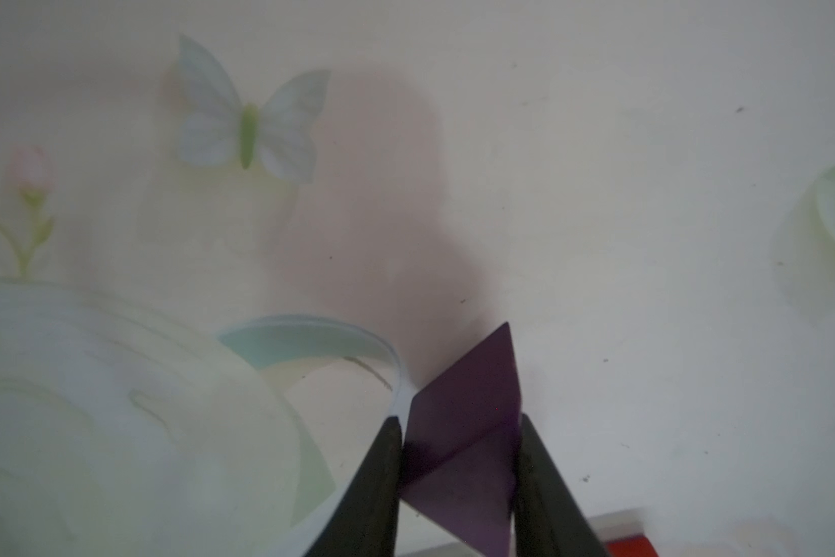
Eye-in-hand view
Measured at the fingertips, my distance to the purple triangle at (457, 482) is 16 millimeters.
